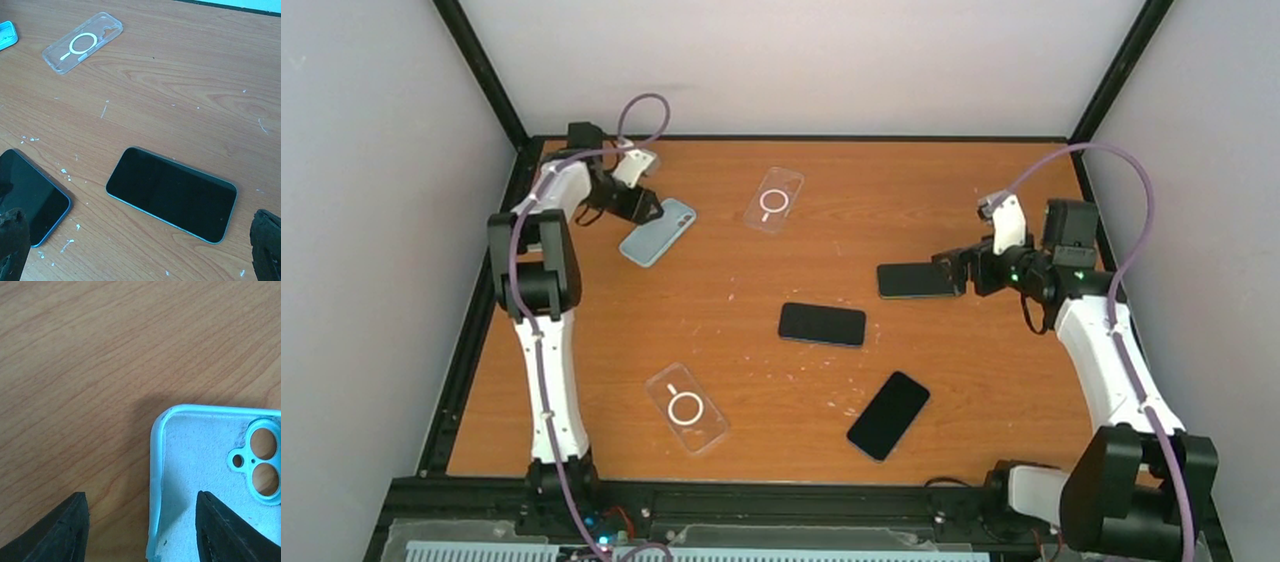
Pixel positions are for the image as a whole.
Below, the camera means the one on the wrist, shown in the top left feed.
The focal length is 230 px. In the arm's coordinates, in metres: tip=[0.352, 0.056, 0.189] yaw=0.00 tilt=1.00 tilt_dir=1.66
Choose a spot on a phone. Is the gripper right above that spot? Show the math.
Phone: pixel (171, 193)
Where the gripper would land: (162, 247)
Error right in the picture ≈ 0.014 m
Error up in the picture ≈ 0.058 m
Picture right, in the arm's axes = (cos(yaw), sin(yaw)) = (cos(0.00), sin(0.00)) = (1.000, 0.000)
Picture up, in the arm's axes = (-sin(yaw), cos(yaw)) = (0.000, 1.000)
Move = error right × picture right + error up × picture up = 0.014 × (1.000, 0.000) + 0.058 × (0.000, 1.000) = (0.014, 0.058) m
Target = tip + move = (0.352, 0.056) + (0.014, 0.058) = (0.366, 0.114) m
Length of the move = √(0.014² + 0.058²) = 0.060 m
Lined up (within 0.02 m)? 0.060 ≥ 0.02, so no
